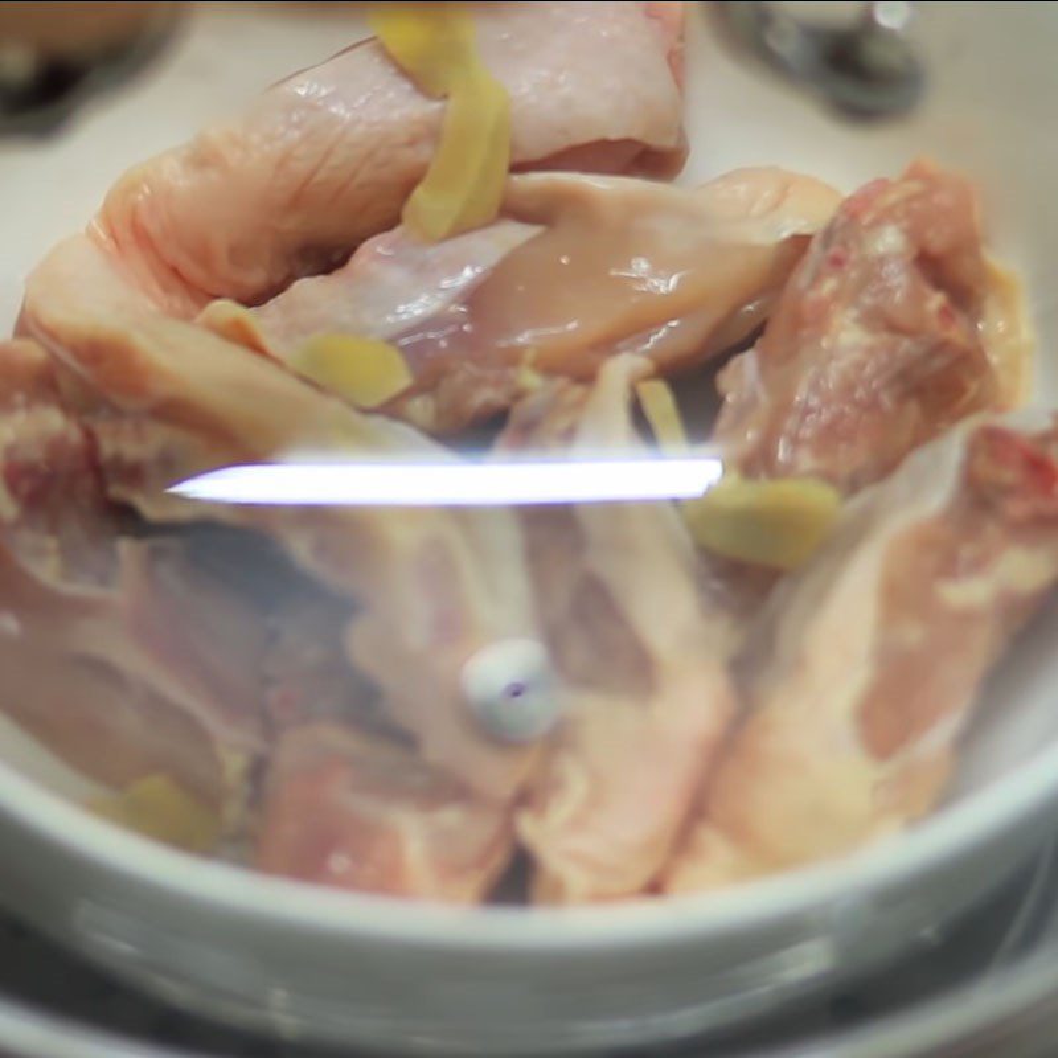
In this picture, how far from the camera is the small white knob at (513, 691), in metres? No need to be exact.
0.30 metres
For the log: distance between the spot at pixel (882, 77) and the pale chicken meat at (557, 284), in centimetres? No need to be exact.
9 centimetres
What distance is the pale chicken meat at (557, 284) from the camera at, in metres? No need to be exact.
0.34 metres
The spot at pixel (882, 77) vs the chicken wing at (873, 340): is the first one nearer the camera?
No
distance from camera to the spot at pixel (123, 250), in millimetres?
351 millimetres
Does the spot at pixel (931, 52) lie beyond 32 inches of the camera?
No
